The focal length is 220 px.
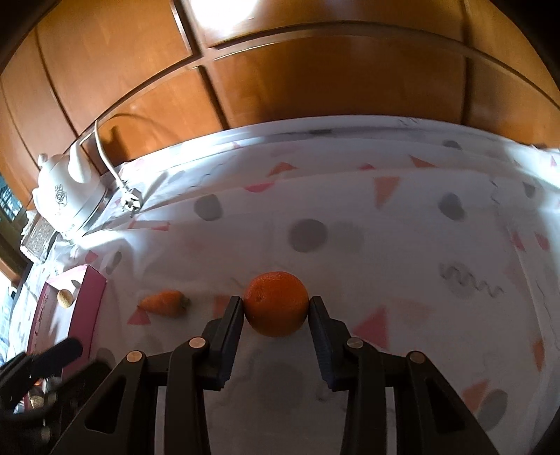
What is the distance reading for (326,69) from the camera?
205 millimetres

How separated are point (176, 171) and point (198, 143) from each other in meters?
0.06

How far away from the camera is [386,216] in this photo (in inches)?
6.25

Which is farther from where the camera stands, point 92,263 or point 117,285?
point 92,263

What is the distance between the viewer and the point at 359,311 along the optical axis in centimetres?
12.3

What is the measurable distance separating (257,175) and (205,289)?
0.14m

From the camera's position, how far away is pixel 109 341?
139 millimetres

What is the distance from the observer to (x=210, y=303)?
0.491 feet

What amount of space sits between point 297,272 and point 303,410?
0.09m

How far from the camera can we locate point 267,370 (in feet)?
0.37

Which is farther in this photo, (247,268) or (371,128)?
(371,128)

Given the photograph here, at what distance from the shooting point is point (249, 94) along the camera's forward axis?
0.822 ft

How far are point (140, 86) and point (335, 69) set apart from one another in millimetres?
304

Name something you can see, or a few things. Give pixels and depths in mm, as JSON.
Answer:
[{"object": "patterned-cloth bench", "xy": [385, 245], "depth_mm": 146}, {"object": "round orange tangerine", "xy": [275, 303], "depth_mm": 108}]

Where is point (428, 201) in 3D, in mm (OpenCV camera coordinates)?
(134, -37, 150)

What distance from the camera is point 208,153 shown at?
294 mm

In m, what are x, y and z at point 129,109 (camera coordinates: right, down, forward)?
(-0.261, -0.240, 0.263)

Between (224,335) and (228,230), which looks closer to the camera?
(224,335)
